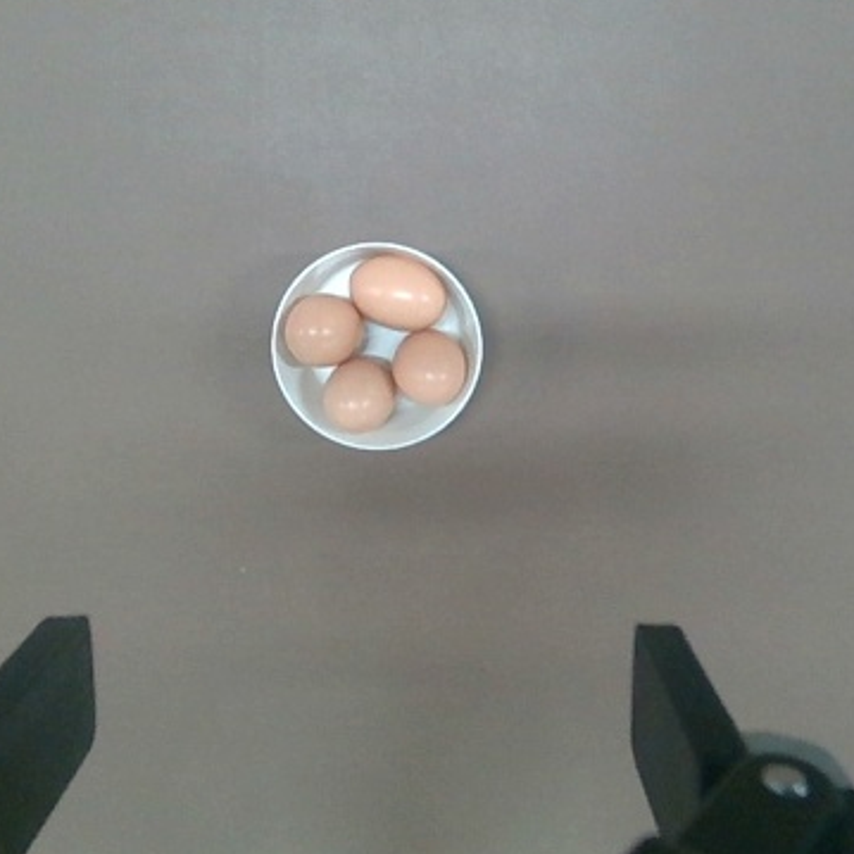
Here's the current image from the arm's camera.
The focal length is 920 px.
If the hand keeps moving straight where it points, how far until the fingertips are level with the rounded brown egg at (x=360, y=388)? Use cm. 36.1 cm
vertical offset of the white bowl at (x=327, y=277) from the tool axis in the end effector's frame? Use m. 0.035 m up
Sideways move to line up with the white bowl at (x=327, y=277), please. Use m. 0.047 m left
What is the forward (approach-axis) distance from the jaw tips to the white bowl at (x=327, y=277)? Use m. 0.387 m
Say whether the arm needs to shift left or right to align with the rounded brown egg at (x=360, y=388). Left
